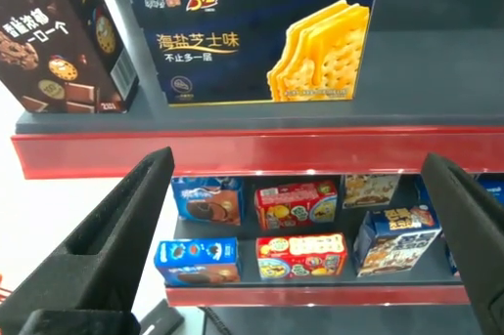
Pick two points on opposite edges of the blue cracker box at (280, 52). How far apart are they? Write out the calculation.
Physical size ≈ 15.0 cm
Edges: (151, 52), (362, 52)
Size in the image = 362 - 151 = 211 px
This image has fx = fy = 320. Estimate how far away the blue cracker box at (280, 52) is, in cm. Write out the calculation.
Depth = focal length * physical size / size in the image = 320 * 15.0 / 211 = 22.7 cm
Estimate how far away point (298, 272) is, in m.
0.582
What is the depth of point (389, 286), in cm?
58.7
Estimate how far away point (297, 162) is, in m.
0.266
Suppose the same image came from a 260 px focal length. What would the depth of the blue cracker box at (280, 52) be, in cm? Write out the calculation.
Depth = focal length * physical size / size in the image = 260 * 15.0 / 211 = 18.5 cm
